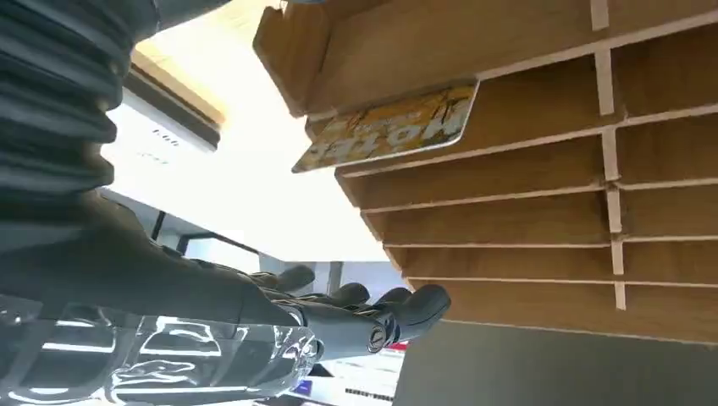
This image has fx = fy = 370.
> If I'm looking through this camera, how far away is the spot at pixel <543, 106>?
~11.8 centimeters.
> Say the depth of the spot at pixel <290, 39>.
~13.8 centimeters.
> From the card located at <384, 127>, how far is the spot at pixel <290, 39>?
~6.0 centimeters.
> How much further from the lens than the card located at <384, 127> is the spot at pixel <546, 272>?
~5.1 centimeters.
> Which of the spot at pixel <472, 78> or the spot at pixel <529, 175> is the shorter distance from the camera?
The spot at pixel <472, 78>.
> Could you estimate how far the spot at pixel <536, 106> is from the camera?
~11.9 centimeters.
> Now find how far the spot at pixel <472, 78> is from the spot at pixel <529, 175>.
~4.8 centimeters.
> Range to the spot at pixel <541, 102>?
~11.9 centimeters.
